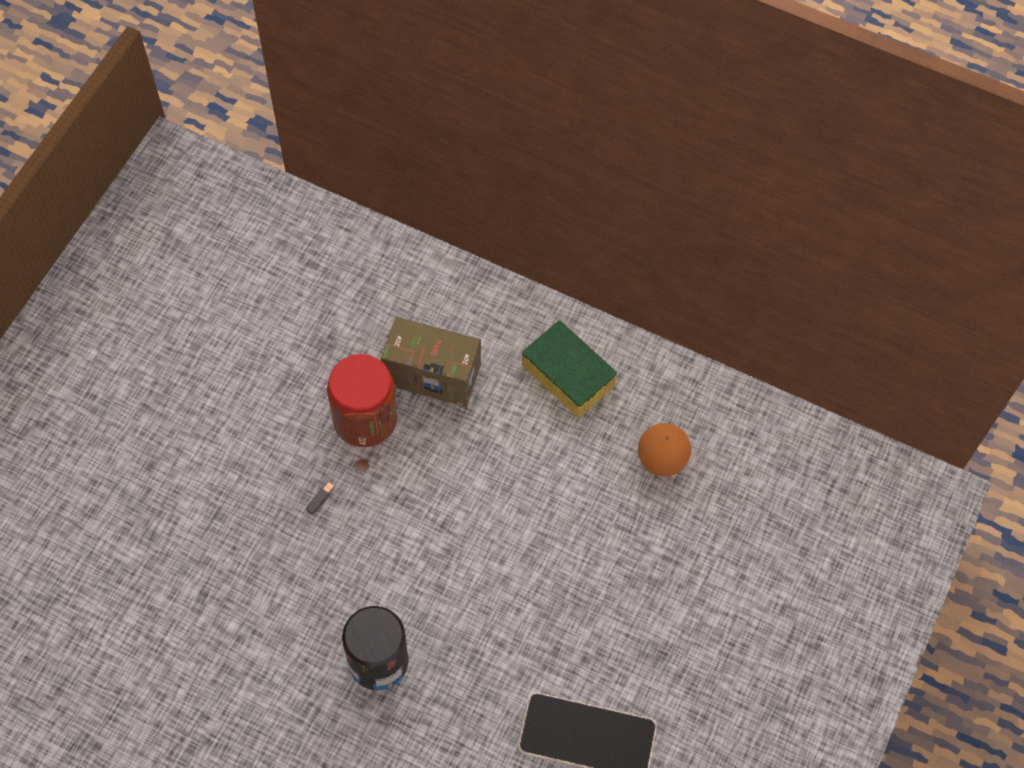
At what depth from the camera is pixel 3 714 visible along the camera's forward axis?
6.620 ft

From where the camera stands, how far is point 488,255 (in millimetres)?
2915

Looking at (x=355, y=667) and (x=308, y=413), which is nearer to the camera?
(x=355, y=667)

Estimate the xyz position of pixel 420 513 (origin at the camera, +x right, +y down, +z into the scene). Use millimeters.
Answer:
(-117, 166, 2140)

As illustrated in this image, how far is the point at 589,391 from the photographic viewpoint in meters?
2.18

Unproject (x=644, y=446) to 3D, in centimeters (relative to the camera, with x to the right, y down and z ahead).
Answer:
(16.9, 8.0, 213.0)

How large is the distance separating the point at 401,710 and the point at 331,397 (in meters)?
0.40

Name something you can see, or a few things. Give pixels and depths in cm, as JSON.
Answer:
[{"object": "jar", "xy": [362, 400], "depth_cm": 208.0}, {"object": "sponge", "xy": [568, 368], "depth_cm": 219.0}]

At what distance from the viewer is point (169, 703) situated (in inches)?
79.81

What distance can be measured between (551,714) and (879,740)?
39.8 centimetres

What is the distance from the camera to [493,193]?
2.73m

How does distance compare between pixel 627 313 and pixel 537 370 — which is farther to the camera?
pixel 627 313

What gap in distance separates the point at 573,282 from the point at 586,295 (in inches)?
1.41

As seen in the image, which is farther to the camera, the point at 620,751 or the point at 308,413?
the point at 308,413

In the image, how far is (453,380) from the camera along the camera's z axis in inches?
84.38

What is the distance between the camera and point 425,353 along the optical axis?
84.67 inches

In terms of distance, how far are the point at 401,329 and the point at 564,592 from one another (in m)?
0.40

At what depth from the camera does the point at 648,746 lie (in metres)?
2.01
